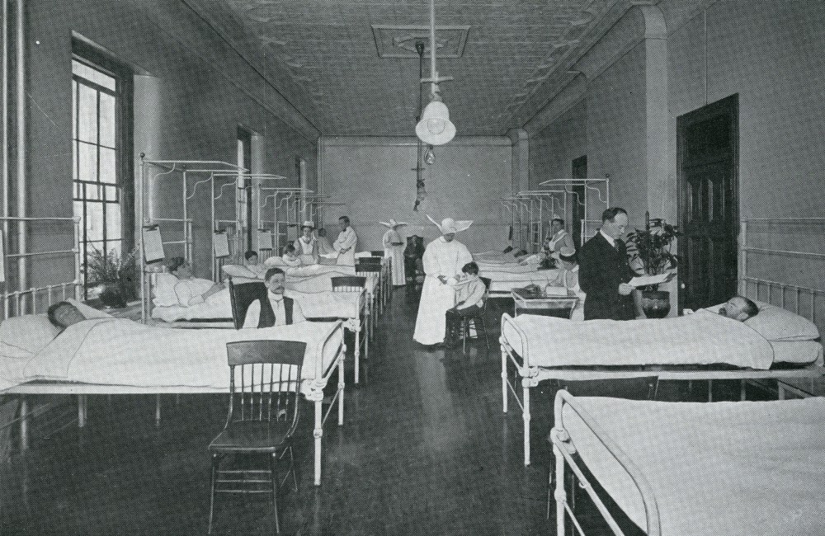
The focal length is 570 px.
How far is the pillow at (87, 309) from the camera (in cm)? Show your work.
Endpoints: (67, 299), (112, 317)
Actual size ≈ 35.6 cm
Size in pixels = √((112 - 67)² + (317 - 299)²) = 48 px
Distance from the camera = focal length × actual size / size in pixels = 570 × 35.6 / 48 = 422.8 cm
